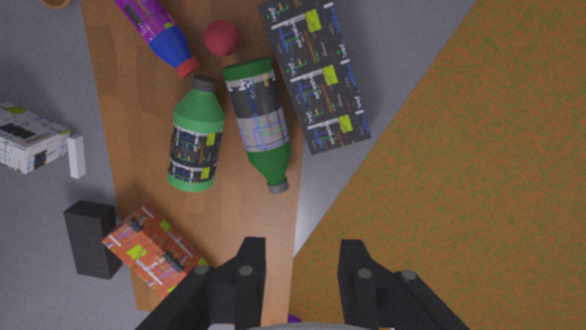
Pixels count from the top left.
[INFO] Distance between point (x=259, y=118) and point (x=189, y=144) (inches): 3.9
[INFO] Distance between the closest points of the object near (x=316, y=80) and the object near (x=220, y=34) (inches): 1.4
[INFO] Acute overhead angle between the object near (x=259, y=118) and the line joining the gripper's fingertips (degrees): 76
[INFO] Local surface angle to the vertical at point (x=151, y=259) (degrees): 90
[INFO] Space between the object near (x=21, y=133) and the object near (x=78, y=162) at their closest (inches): 0.3
